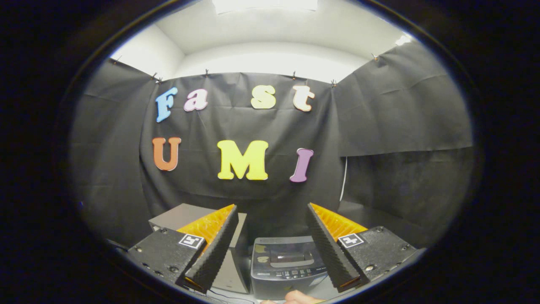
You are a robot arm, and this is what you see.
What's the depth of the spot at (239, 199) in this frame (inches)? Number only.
37.9

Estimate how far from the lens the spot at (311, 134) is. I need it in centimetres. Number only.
103.4

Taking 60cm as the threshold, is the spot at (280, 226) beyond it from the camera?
yes

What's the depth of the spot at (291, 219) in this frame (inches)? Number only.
40.6

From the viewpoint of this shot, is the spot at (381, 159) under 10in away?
no

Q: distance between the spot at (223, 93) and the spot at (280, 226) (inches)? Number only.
53.6

